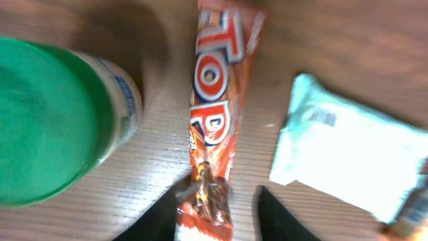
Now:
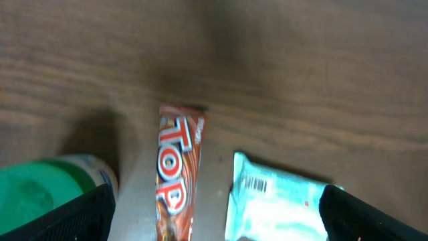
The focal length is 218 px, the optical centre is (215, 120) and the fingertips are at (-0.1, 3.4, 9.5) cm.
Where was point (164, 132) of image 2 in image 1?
[204, 32]
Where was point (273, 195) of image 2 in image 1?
[345, 133]
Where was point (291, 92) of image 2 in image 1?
out of view
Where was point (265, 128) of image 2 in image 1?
[345, 43]
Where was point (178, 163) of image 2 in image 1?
[222, 78]
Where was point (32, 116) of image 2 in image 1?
[30, 2]
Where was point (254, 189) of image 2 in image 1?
[321, 122]
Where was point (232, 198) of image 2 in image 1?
[287, 132]
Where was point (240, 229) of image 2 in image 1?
[294, 170]
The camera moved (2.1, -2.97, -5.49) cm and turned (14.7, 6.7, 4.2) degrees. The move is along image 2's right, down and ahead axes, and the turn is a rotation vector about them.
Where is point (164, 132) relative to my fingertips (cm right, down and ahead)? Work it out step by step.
In image 1: (204, 32)
Lens distortion: small
With the camera's turn undone = (204, 32) rotated by (-14.7, -6.7, -4.2) degrees = (175, 93)
Disparity in y = 93 - 132 = -39 px
Pixels from centre = 93 - 120 = -27 px
Depth = (focal length × move down - pixels from centre × move ahead) / disparity = (218 × (-2.97) - (-27) × (-5.49)) / (-39) = (-647.46 - 148.23) / (-39) = -795.69 / (-39) = 20.4 cm
Right of the camera = (x - centre x) × depth / focal length = (164 - 215) × 20.4 / 218 = -4.8 cm
Down from the camera = (y - centre y) × depth / focal length = (132 - 120) × 20.4 / 218 = 1.1 cm
Offset = (right, down, depth) - fingertips = (-4.8, 1.1, 20.4) - (-0.1, 3.4, 9.5) = (-4.7, -2.3, 10.9) cm
Is that point where the fingertips would close? no
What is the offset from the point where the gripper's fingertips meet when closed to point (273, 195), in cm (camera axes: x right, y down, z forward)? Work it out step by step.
In image 1: (345, 133)
Lens distortion: small
With the camera's turn undone = (345, 133) rotated by (-14.7, -6.7, -4.2) degrees = (320, 180)
Disparity in x = 320 - 273 = 47 px
Pixels from centre = 320 - 215 = 105 px
Depth = (focal length × move right - pixels from centre × move ahead) / disparity = (218 × 2.1 - 105 × (-5.49)) / 47 = (457.8 - (-576.45)) / 47 = 1034.25 / 47 = 22.0 cm
Right of the camera = (x - centre x) × depth / focal length = (273 - 215) × 22.0 / 218 = 5.9 cm
Down from the camera = (y - centre y) × depth / focal length = (195 - 120) × 22.0 / 218 = 7.6 cm
Offset = (right, down, depth) - fingertips = (5.9, 7.6, 22.0) - (-0.1, 3.4, 9.5) = (6.0, 4.2, 12.5) cm
Is that point where the fingertips would close? no
